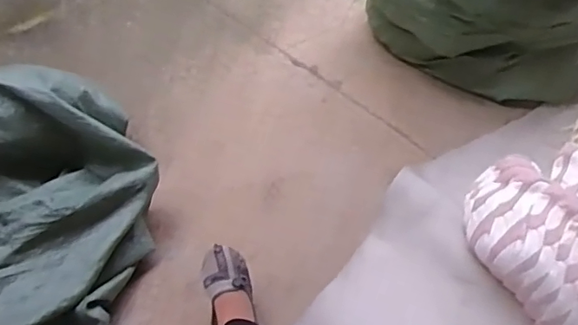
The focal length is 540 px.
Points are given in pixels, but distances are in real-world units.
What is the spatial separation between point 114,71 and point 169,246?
0.62 metres

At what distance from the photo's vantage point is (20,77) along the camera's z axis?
1.06 metres

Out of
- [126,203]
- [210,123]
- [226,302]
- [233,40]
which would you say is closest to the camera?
[226,302]

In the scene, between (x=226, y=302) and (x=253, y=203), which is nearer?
(x=226, y=302)

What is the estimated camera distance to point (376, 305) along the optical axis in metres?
1.06

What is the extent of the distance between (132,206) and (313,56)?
759 millimetres

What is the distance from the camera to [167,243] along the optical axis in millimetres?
1145

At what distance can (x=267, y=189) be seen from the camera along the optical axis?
1231 millimetres

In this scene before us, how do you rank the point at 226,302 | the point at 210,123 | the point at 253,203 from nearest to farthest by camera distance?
1. the point at 226,302
2. the point at 253,203
3. the point at 210,123

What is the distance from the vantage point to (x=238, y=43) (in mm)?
1622

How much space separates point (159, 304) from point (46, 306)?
0.716ft

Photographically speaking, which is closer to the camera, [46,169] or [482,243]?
[482,243]

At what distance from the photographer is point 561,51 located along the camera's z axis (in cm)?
135.0

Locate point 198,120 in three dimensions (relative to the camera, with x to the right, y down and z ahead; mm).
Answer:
(-239, -108, 1394)

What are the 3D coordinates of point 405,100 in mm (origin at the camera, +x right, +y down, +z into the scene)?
(309, -163, 1459)

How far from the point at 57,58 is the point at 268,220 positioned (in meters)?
0.88

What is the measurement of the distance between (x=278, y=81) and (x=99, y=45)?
0.58 m

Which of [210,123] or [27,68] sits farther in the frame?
[210,123]

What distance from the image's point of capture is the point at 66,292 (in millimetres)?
983

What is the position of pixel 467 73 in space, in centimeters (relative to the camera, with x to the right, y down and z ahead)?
(47.0, -23.5, 146.1)

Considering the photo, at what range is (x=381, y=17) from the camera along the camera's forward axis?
4.799 ft

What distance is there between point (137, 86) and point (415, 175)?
0.79m

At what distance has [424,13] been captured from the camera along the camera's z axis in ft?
4.36
